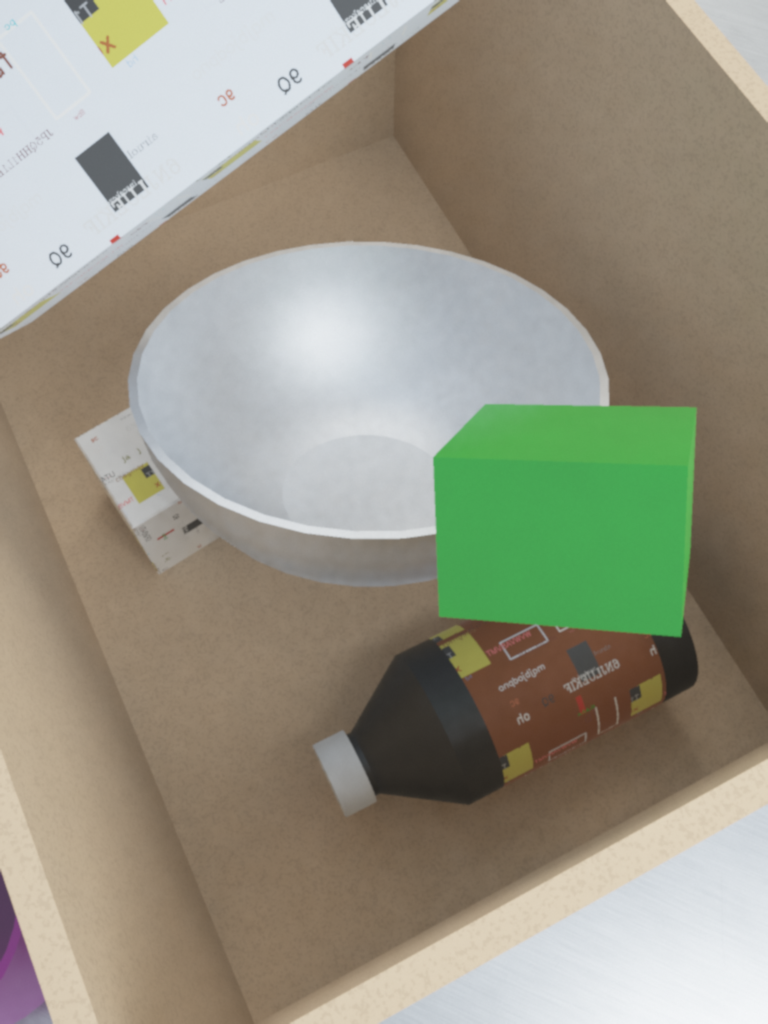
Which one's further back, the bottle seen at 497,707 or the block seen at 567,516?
The bottle is further away.
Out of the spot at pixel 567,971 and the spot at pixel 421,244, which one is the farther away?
The spot at pixel 421,244 is the more distant one.
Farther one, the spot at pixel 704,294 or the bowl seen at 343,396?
The bowl seen at 343,396, it's more distant.
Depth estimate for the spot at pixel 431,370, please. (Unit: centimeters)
Approximately 42.7 cm.
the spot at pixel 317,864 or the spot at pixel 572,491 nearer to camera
The spot at pixel 572,491, it seems.
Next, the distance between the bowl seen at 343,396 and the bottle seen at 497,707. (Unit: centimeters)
approx 14.5 cm
